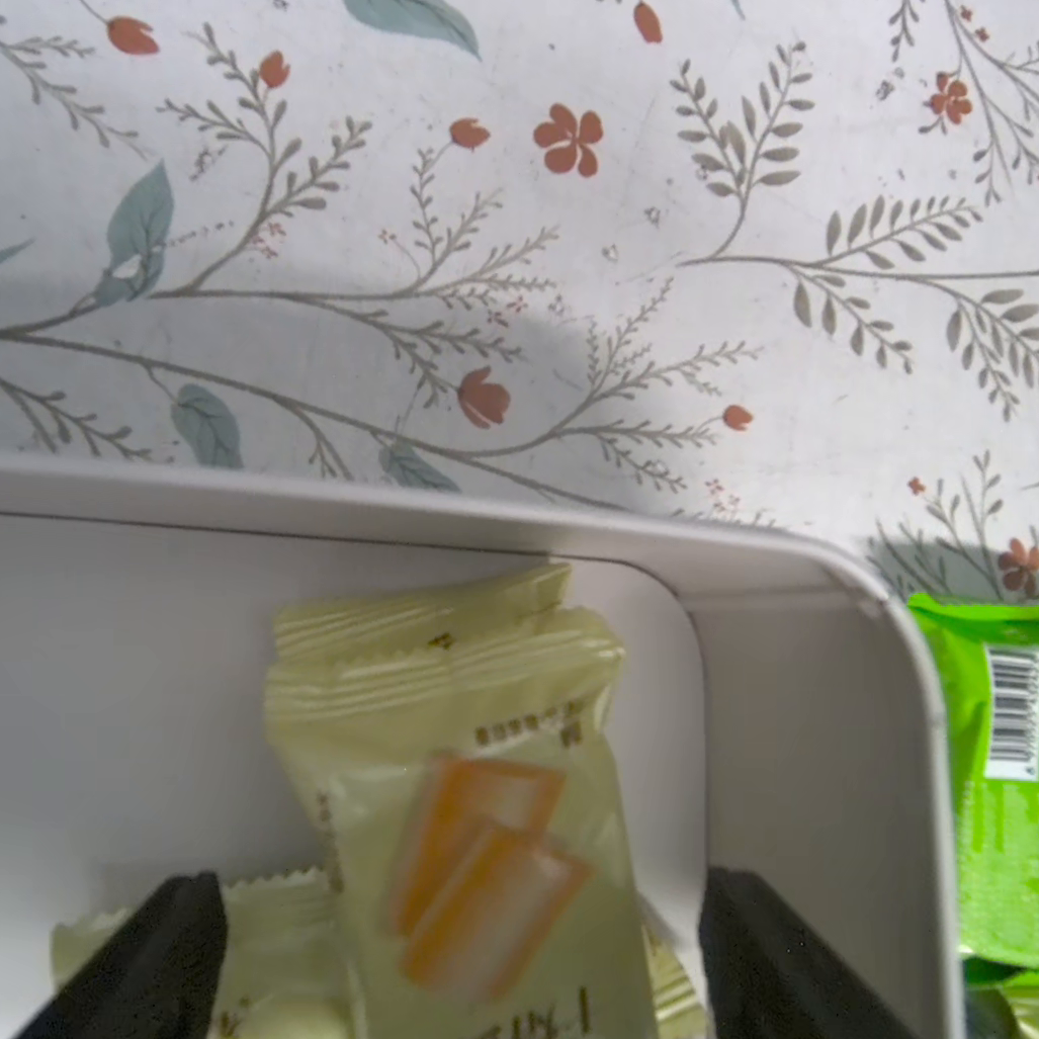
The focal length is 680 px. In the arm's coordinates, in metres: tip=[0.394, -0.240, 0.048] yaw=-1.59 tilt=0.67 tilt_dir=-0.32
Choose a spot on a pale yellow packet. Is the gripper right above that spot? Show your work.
Pale yellow packet: at (449, 762)
Going straight down, the gripper lands at: (451, 908)
Error right in the image ≈ 0.000 m
Error up in the image ≈ 0.018 m
Image right, in the arm's axes = (cos(yaw), sin(yaw)) = (cos(-1.59), sin(-1.59)) = (-0.019, -1.000)
Image up, in the arm's axes = (-sin(yaw), cos(yaw)) = (1.000, -0.019)
Move = error right × image right + error up × image up = 0.000 × (-0.019, -1.000) + 0.018 × (1.000, -0.019) = (0.018, 0.000) m
Goal = tip + move = (0.394, -0.240) + (0.018, 0.000) = (0.412, -0.240) m
Distance to move = √(0.018² + 0.000²) = 0.018 m
Lined up (within 0.02 m)? 0.018 < 0.02, so yes
